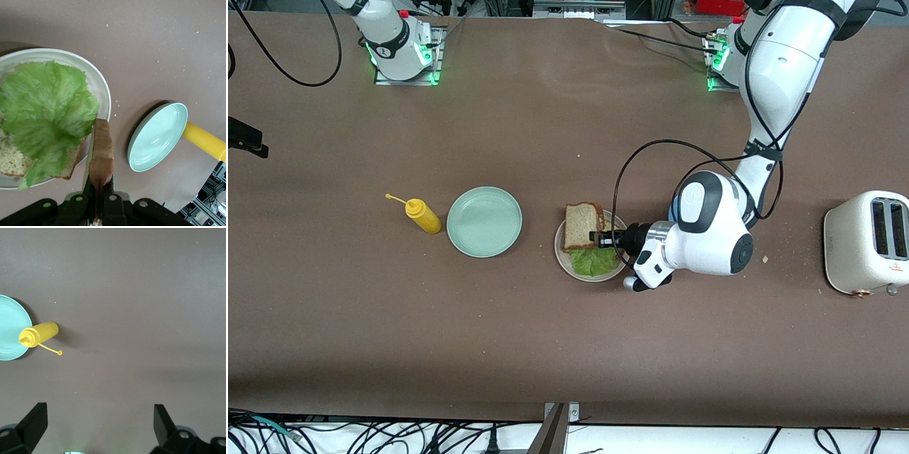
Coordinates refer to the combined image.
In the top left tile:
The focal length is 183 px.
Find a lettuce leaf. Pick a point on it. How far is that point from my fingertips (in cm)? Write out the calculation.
Where the fingertips would meet: at (100, 183), depth ≈ 16.4 cm
Lettuce leaf: at (46, 110), depth ≈ 21.6 cm
Forward = object depth − fingertip depth = 21.6 − 16.4 = 5.2 cm
Right of the fingertips ≈ -6.7 cm
Down from the fingertips ≈ -6.7 cm
Total distance = √(forward² + right² + down²) = √(5.2² + (-6.7)² + (-6.7)²) = 10.8 cm
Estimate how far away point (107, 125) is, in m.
0.197
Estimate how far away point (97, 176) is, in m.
0.133
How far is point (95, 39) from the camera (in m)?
0.243
